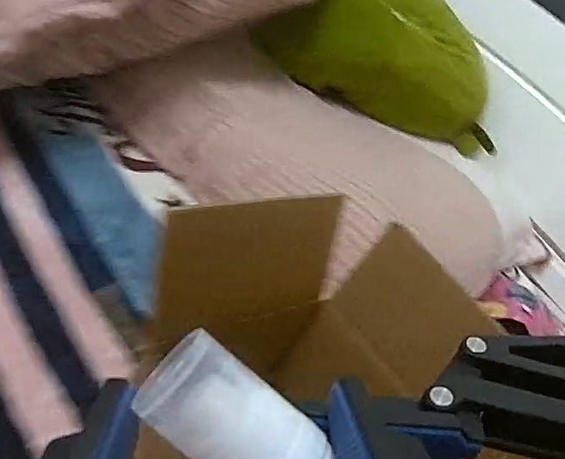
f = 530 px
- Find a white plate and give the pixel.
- I don't see any white plate in this image.
- If I'm looking through this camera, how far away is the spot at pixel [253, 354] (centimeters)? Answer in a sentence.
- The distance between the lens and the spot at pixel [253, 354] is 32.6 cm.
- When you look at this picture and think about how far things are from the camera, which would you say is nearer, the spot at pixel [165, 234] or the open cardboard box located at [373, 309]? Answer in a sentence.
- Between the spot at pixel [165, 234] and the open cardboard box located at [373, 309], the lens is nearest to the spot at pixel [165, 234].
- Estimate the true distance between the spot at pixel [370, 276] and the spot at pixel [121, 433]. In centimeters, please. Answer in a sentence.
- In the real scene, the spot at pixel [370, 276] and the spot at pixel [121, 433] are separated by 23.5 cm, point to point.
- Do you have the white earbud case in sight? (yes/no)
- No
